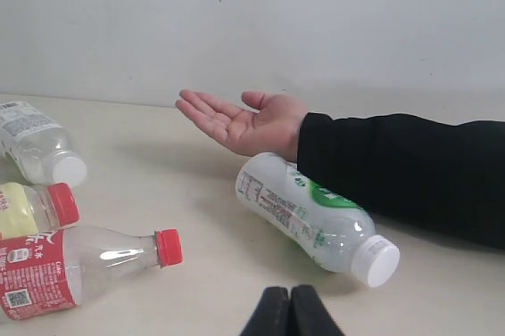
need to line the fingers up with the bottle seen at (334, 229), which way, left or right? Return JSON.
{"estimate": "right"}
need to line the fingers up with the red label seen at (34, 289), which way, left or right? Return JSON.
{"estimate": "left"}
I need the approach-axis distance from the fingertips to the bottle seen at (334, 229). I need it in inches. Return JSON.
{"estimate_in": 8.8}
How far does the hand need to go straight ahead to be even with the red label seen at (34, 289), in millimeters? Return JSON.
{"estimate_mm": 176}
